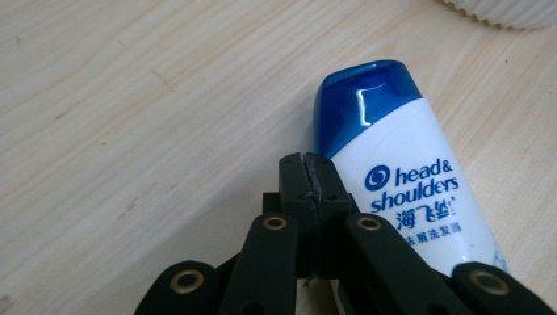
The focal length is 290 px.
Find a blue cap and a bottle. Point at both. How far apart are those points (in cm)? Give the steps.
Blue cap: at (364, 91), depth ≈ 11.3 cm
Bottle: at (380, 137), depth ≈ 10.8 cm
Difference in the image plane ≈ 1.9 cm
Depth difference = 11.3 - 10.8 = 0.5 cm
Total distance = √(difference in the image plane² + depth difference²) = √(1.9² + 0.5²) = 2.0 cm
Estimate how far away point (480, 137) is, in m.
0.145
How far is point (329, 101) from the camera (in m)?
0.117
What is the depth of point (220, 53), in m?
0.153
